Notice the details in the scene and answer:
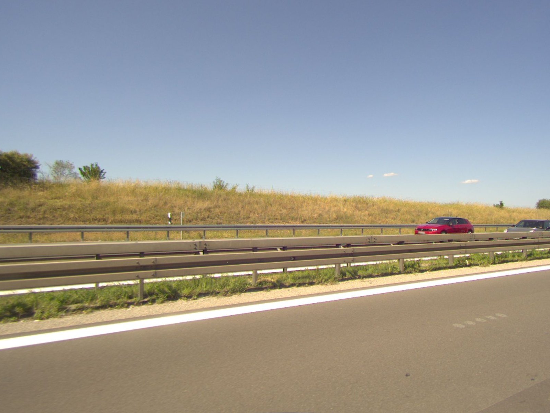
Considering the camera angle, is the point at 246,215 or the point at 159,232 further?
the point at 246,215

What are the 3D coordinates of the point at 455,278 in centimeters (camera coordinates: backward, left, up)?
(-725, -397, -152)

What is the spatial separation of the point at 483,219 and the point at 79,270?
42.1 meters

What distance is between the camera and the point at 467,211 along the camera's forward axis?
3813 cm

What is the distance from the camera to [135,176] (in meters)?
25.5

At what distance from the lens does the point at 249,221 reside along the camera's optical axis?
68.7 ft

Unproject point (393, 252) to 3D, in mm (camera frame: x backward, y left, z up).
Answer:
(-7788, -2764, -1030)

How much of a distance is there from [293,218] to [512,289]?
2032cm

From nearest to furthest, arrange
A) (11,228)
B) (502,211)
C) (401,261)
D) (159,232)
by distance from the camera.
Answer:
(401,261) → (11,228) → (159,232) → (502,211)

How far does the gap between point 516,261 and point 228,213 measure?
17.8m

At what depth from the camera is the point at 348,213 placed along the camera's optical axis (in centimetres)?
2938

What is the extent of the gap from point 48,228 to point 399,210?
92.4 ft

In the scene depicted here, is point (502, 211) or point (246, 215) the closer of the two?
point (246, 215)

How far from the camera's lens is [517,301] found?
212 inches

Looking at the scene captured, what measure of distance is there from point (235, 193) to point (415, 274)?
67.1 feet

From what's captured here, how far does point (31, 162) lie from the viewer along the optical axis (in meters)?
23.4

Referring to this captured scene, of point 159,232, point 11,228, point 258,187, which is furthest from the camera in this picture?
point 258,187

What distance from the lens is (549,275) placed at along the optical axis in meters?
7.72

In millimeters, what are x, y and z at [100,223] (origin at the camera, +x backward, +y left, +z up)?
(-17193, 8647, -825)

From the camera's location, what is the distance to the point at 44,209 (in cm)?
1919

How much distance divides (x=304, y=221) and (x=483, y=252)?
659 inches

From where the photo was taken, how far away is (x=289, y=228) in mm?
24414
